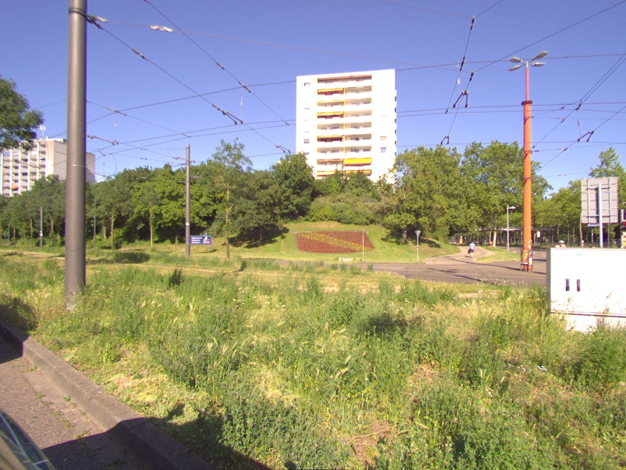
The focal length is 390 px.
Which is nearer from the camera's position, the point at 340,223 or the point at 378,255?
the point at 378,255

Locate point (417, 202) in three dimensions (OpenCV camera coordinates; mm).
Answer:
(11871, -3563, 44083)

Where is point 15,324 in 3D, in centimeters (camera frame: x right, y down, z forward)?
(-484, 141, 644)

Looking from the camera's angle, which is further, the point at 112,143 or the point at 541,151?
the point at 541,151

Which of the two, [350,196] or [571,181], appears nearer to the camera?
[350,196]

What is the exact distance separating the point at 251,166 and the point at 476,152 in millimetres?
59489

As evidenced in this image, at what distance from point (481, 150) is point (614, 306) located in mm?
74217

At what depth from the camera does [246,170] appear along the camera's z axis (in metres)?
25.1

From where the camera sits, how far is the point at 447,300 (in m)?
9.08

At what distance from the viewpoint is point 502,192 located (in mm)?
69690

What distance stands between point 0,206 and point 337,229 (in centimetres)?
6337

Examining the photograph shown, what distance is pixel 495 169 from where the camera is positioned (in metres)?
69.8

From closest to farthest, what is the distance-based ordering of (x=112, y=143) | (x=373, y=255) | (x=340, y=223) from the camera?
(x=112, y=143) → (x=373, y=255) → (x=340, y=223)

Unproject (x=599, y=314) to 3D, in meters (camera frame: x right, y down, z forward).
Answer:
(4.63, 1.24, 6.25)

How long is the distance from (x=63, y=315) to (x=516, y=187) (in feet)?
237

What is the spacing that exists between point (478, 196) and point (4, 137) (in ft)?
227

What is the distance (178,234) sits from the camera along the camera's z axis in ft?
207

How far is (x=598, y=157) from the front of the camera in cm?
5377

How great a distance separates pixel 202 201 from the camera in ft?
180

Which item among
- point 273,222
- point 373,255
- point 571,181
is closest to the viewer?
point 373,255

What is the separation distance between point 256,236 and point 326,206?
420 inches

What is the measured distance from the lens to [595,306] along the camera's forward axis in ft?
20.8

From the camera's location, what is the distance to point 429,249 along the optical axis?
48.0 m
